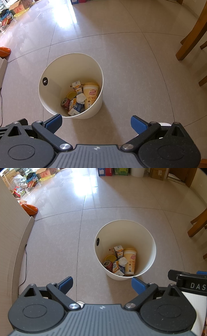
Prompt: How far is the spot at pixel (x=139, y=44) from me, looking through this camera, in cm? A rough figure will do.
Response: Around 74 centimetres

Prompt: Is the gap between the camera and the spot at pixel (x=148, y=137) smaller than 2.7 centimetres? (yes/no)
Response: No

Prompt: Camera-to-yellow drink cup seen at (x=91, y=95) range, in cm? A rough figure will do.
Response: Around 47 centimetres

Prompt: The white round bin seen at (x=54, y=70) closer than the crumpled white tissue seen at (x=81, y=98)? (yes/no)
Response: Yes

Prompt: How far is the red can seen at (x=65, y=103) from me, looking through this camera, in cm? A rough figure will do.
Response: Around 45 centimetres

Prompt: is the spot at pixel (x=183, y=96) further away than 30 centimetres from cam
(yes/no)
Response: Yes

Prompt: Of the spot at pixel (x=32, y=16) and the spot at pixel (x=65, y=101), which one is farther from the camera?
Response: The spot at pixel (x=32, y=16)

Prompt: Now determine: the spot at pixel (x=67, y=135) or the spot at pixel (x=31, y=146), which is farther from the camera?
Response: The spot at pixel (x=67, y=135)

